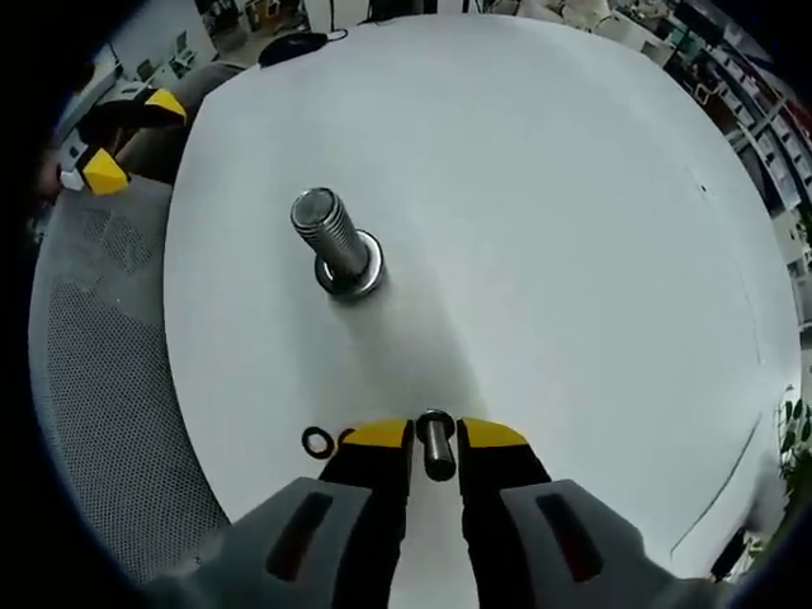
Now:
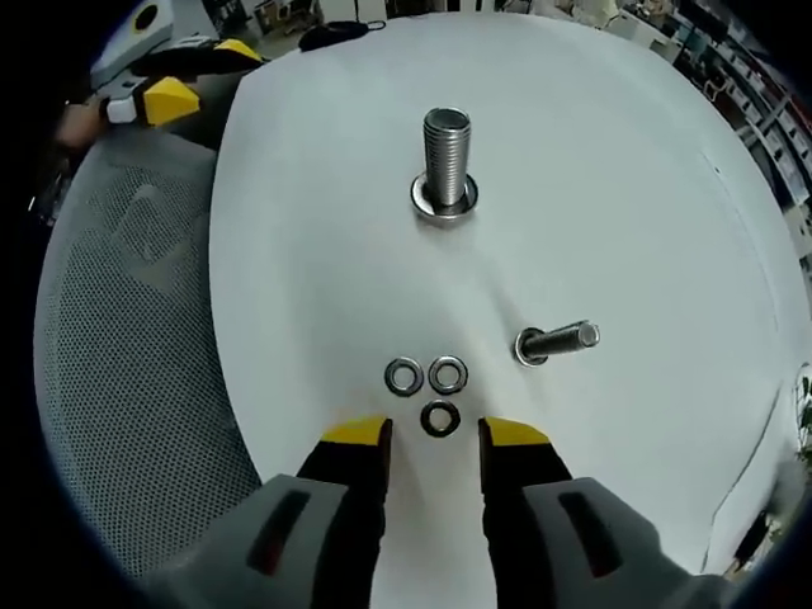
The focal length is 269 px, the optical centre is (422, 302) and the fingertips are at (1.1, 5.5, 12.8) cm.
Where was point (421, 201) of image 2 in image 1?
[328, 276]
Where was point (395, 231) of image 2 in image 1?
[313, 304]
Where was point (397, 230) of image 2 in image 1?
[315, 304]
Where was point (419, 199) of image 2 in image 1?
[323, 279]
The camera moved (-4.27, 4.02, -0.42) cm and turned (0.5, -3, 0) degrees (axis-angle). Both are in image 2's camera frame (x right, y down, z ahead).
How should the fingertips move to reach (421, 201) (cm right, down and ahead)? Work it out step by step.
Match in image 1: (328, 276)
Lens distortion: small
With the camera's turn undone = (328, 276) rotated by (-0.5, 3, 0) degrees = (344, 279)
Shift in y = 279 − 201 = 78 px
Pixels from centre = 279 − 302 = -23 px
Depth = (focal length × move down − pixels from centre × move ahead) ÷ shift = (269 × 4.02 − (-23) × (-0.42)) ÷ 78 = (1081.38 − 9.66) ÷ 78 = 1071.72 ÷ 78 = 13.7 cm
Right of the camera ≈ 0.0 cm
Down from the camera ≈ -5.5 cm
From the fingertips = (right, down, depth) − fingertips = (0.0, -5.5, 13.7) − (1.1, 5.5, 12.8) = (-1.1, -11.0, 0.9) cm
Between the fingers? no
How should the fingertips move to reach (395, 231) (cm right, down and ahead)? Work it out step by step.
Match in image 1: (313, 304)
Lens distortion: too large to triangulate
Estimated depth ≈ 15.1 cm
Right of the camera = (x − centre x) × depth ÷ focal length = (395 − 422) × 15.1 ÷ 269 = -1.5 cm
Down from the camera = (y − centre y) × depth ÷ focal length = (231 − 302) × 15.1 ÷ 269 = -4.0 cm
From the fingertips = (right, down, depth) − fingertips = (-1.5, -4.0, 15.1) − (1.1, 5.5, 12.8) = (-2.6, -9.5, 2.3) cm
Between the fingers? no
